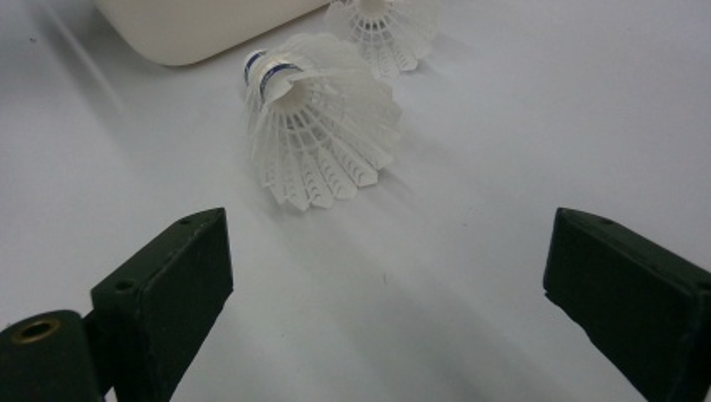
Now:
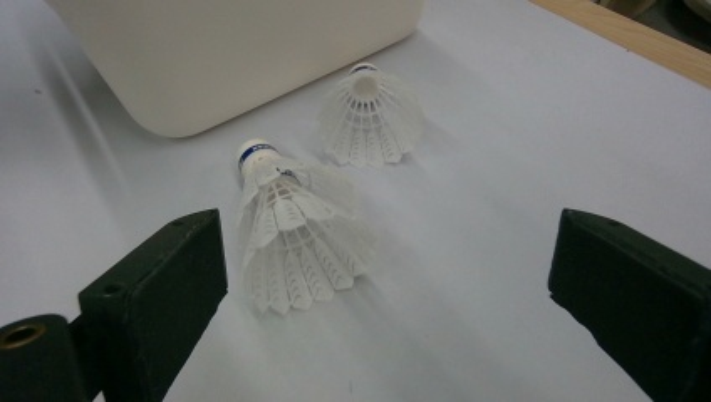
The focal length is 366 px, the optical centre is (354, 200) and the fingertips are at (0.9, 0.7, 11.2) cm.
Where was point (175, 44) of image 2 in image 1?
out of view
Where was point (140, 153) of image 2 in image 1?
[140, 85]
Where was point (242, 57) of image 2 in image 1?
out of view
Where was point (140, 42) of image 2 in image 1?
out of view
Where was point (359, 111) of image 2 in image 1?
[368, 30]
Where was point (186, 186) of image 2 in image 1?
[191, 110]
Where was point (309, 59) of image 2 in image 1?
out of view
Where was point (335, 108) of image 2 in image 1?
[344, 29]
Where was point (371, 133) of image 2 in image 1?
[382, 48]
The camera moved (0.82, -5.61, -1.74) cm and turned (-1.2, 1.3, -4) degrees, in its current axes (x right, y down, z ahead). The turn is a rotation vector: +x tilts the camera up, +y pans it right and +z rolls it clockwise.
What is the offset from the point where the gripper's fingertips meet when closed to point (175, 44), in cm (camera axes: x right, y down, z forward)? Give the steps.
In image 1: out of view, so can't triangulate
Depth ≈ 19.2 cm
Right of the camera ≈ -9.5 cm
Down from the camera ≈ -8.3 cm
Offset = (right, down, depth) - fingertips = (-9.5, -8.3, 19.2) - (0.9, 0.7, 11.2) = (-10.4, -9.0, 8.0) cm
Between the fingers? no
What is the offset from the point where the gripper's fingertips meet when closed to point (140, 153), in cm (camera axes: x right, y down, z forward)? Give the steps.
In image 1: (140, 85)
Lens distortion: small
Corrected for the turn = (140, 85) rotated by (1.2, -1.3, 4) degrees = (136, 60)
Disparity in y = 60 - 153 = -93 px
Pixels from centre = 60 - 200 = -140 px
Depth = (focal length * move down - pixels from centre * move ahead) / disparity = (366 * (-5.61) - (-140) * (-1.74)) / (-93) = (-2053.26 - 243.6) / (-93) = -2296.86 / (-93) = 24.7 cm
Right of the camera ≈ -14.7 cm
Down from the camera ≈ -3.2 cm
Offset = (right, down, depth) - fingertips = (-14.7, -3.2, 24.7) - (0.9, 0.7, 11.2) = (-15.6, -3.9, 13.5) cm
Between the fingers? no
